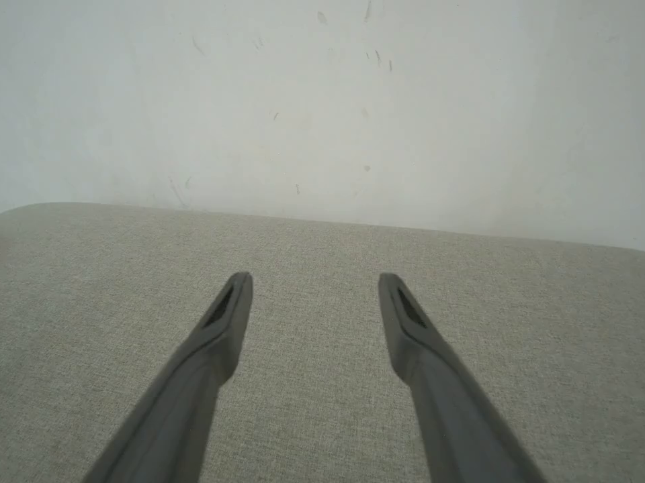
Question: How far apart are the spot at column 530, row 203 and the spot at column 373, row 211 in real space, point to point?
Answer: About 25.1 centimetres.

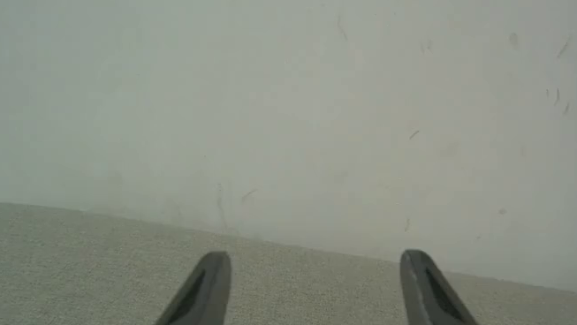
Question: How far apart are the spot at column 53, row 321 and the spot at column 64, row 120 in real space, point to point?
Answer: About 34.5 centimetres.

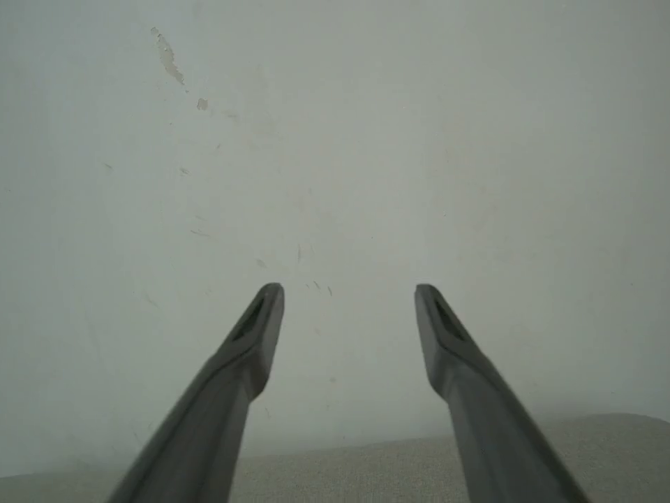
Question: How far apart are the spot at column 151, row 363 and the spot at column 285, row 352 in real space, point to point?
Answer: About 23.9 centimetres.

